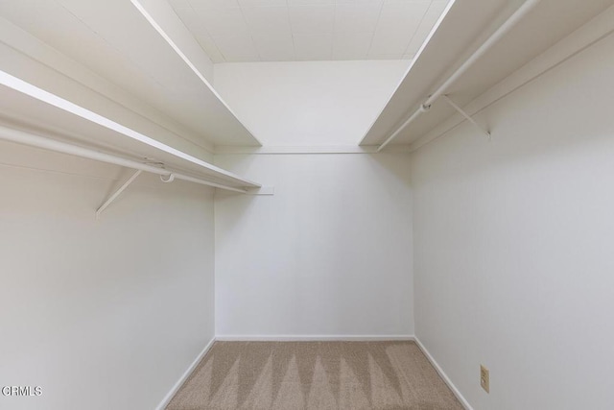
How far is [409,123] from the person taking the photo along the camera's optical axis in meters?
1.79

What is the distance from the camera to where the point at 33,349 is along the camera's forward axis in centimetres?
93

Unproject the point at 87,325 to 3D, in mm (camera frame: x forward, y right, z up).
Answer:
(1150, -955, -522)

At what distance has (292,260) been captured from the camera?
103 inches

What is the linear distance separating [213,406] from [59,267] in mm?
1341

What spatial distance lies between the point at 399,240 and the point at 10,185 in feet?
8.50

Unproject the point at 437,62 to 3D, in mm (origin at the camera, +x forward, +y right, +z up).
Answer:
(1192, 591, 641)

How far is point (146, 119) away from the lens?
155cm

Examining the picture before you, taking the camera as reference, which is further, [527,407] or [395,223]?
[395,223]

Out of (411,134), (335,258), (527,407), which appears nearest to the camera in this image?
(527,407)

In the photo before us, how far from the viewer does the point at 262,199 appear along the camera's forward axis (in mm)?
2629

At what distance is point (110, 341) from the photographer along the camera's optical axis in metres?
1.27

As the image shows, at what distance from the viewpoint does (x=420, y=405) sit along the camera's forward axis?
1.73m

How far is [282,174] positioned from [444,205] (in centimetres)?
146

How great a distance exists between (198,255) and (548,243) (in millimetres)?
2250

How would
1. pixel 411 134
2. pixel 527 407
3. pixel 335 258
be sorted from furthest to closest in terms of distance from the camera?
pixel 335 258
pixel 411 134
pixel 527 407

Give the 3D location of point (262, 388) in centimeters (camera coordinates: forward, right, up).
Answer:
(190, -32, -132)

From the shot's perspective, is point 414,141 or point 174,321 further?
point 414,141

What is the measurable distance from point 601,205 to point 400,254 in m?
1.80

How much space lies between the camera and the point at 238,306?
2613 mm

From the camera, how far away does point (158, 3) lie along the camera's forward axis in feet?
5.72

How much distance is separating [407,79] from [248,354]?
242 centimetres

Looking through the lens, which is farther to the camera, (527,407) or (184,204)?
(184,204)
